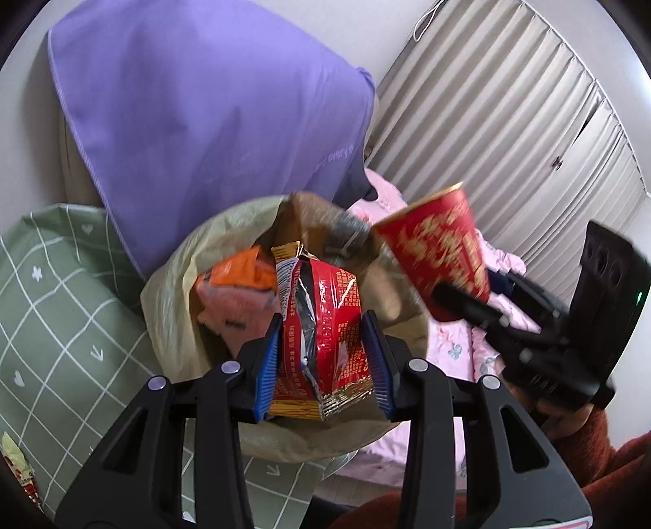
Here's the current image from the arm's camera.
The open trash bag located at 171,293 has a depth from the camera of 13.7 cm.
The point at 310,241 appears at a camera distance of 23.4 cm.
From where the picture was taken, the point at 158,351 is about 12.5 cm away.
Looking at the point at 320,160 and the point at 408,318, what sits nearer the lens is the point at 408,318.
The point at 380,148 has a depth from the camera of 171.7 cm.
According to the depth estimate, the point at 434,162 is 162.9 cm from the camera.
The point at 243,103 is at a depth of 20.1 cm.
